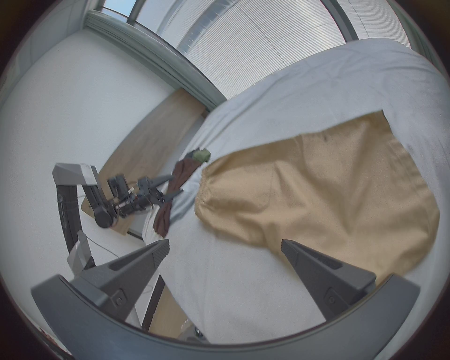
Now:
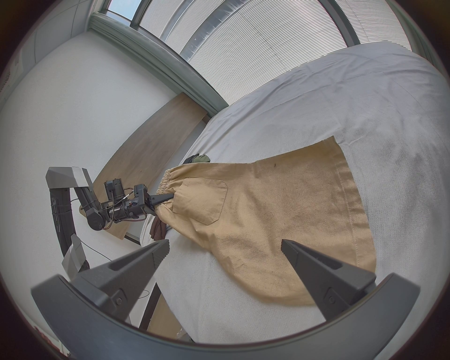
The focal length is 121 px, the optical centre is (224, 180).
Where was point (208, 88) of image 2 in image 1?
[206, 82]
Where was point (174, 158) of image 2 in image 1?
[174, 153]
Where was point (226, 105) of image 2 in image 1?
[225, 100]
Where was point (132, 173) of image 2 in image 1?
[132, 169]
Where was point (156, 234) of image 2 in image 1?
[160, 227]
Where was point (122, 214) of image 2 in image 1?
[128, 208]
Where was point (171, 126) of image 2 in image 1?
[170, 121]
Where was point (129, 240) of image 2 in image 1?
[132, 236]
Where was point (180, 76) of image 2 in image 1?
[178, 72]
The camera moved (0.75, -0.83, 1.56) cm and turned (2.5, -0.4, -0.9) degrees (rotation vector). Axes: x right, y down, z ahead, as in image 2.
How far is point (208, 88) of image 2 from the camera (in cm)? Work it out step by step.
Same point in image 1: (206, 82)
Lens distortion: too large to triangulate
Depth by eye: about 106.6 cm
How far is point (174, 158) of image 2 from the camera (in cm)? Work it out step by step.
Same point in image 1: (174, 153)
Lens distortion: small
Corrected for the turn = (174, 153) rotated by (-2.5, 0.4, 0.9) degrees = (176, 158)
Disparity in x = 176 - 174 = 2 px, too small to triangulate
Depth by eye: about 102.9 cm
